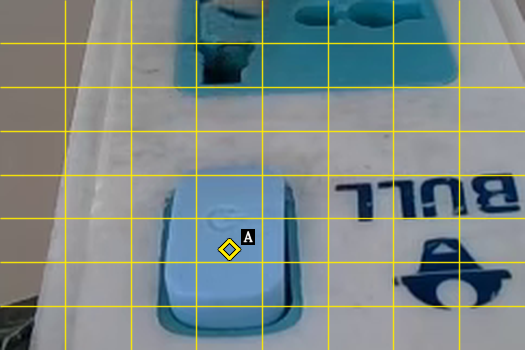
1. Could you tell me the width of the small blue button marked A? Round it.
That'd be about 1 cm.
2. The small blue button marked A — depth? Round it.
Roughly 8 cm.
